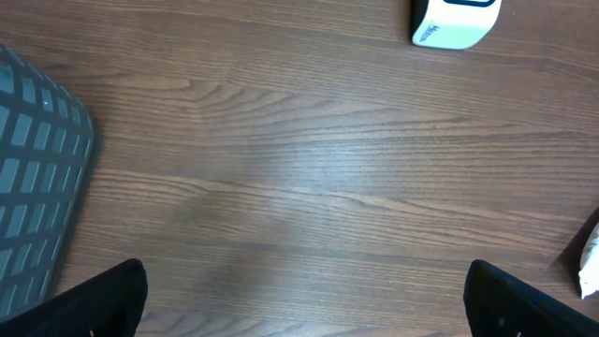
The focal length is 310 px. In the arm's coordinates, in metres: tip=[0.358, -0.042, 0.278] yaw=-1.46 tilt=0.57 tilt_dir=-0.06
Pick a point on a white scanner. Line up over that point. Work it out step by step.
White scanner: at (452, 22)
Spot straight below the gripper: (274, 220)
Gap right in the image ≈ 0.208 m
Gap up in the image ≈ 0.241 m
Image right, in the arm's axes = (cos(yaw), sin(yaw)) = (cos(-1.46), sin(-1.46)) = (0.111, -0.994)
Image up, in the arm's axes = (-sin(yaw), cos(yaw)) = (0.994, 0.111)
Move = gap right × image right + gap up × image up = 0.208 × (0.111, -0.994) + 0.241 × (0.994, 0.111) = (0.263, -0.180) m
Goal = tip + move = (0.358, -0.042) + (0.263, -0.180) = (0.621, -0.222) m
Distance to move = √(0.263² + (-0.180)²) = 0.319 m
Lined up before moving (within 0.02 m)? 0.319 ≥ 0.02, so no
